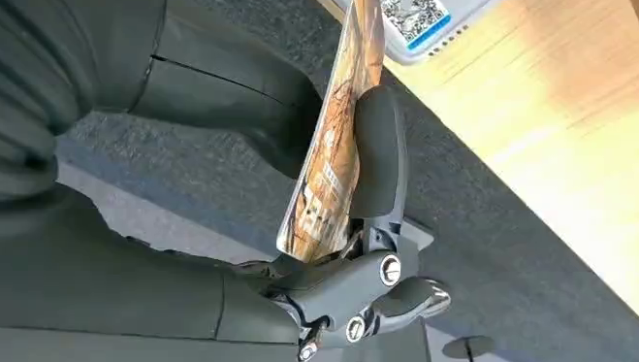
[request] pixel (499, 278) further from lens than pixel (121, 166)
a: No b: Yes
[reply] b: Yes
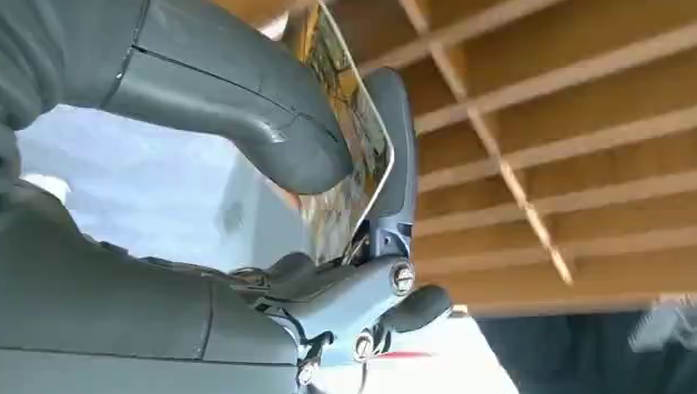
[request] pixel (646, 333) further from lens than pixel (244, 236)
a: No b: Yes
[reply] a: No
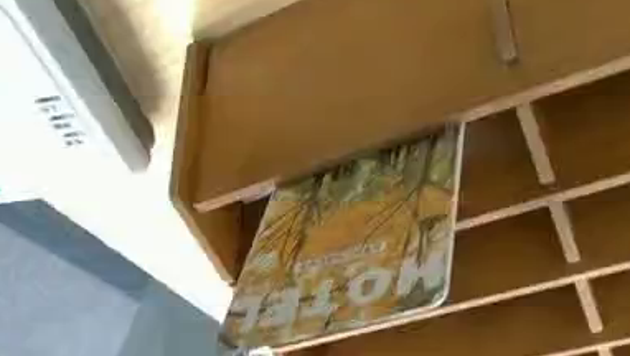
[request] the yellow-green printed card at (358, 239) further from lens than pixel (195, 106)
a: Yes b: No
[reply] b: No
